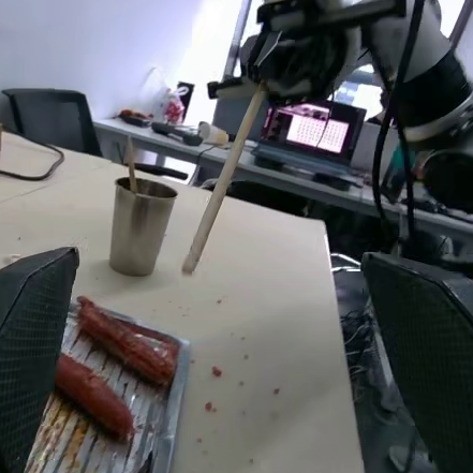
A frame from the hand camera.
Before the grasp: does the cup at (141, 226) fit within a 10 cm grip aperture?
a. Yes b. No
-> a. Yes
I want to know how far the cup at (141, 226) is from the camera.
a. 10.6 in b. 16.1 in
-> b. 16.1 in
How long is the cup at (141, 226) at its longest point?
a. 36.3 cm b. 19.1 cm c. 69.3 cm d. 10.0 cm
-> d. 10.0 cm
